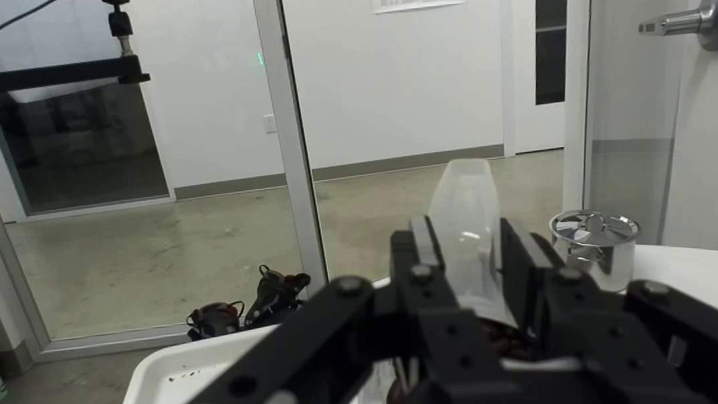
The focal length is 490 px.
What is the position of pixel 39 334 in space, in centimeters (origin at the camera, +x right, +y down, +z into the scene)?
(-117.1, 48.7, 182.8)

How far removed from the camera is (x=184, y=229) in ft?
8.427

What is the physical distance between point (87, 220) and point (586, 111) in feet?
8.896

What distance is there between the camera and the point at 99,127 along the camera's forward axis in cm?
260.9

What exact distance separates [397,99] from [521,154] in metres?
0.942

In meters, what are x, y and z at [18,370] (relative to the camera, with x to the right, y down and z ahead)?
(-1.194, 0.591, 1.751)

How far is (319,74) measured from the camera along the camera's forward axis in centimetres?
307.2

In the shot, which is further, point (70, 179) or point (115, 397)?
point (70, 179)

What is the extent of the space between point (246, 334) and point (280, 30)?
1174mm

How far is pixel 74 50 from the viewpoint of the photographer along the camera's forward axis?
1.532 metres

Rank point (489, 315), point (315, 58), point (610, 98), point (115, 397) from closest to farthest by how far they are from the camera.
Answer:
point (489, 315)
point (610, 98)
point (115, 397)
point (315, 58)

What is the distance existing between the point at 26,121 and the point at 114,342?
1.509 metres

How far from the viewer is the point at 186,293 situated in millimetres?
1981

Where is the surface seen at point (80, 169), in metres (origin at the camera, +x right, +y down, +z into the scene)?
(-1.499, -0.174, 2.675)

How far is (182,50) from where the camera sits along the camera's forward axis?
6.772ft

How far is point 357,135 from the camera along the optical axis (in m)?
3.220

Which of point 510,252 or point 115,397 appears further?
point 115,397

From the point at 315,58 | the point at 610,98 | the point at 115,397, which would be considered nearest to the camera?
the point at 610,98

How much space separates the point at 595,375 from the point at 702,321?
0.037 metres

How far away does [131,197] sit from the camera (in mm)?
2753

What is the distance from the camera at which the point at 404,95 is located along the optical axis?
3154 millimetres

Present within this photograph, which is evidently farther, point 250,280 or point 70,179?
point 70,179

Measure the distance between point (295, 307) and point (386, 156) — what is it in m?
1.824
